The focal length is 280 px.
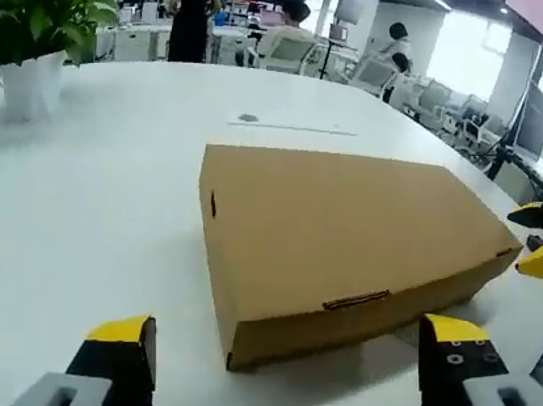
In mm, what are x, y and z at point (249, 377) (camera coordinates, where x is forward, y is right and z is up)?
(162, -16, -119)

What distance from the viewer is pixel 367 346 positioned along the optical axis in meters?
0.196

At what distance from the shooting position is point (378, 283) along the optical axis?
13.7cm

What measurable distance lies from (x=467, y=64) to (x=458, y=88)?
51.4 cm

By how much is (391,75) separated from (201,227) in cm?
313.5

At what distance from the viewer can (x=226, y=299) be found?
13.2cm

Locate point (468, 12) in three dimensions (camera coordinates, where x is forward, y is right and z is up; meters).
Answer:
(3.244, 3.652, 3.582)

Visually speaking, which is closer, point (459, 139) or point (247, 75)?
point (247, 75)

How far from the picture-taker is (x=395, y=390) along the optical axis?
164 mm

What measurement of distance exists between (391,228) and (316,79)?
1.043 metres

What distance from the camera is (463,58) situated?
11.978 ft

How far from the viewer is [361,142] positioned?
561 millimetres

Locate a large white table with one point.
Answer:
(42, 235)

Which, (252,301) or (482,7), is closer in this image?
(252,301)

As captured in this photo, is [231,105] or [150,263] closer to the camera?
[150,263]

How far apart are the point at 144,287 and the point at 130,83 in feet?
2.044

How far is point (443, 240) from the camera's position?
0.180 metres

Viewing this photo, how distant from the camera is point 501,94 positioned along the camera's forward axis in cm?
310.7
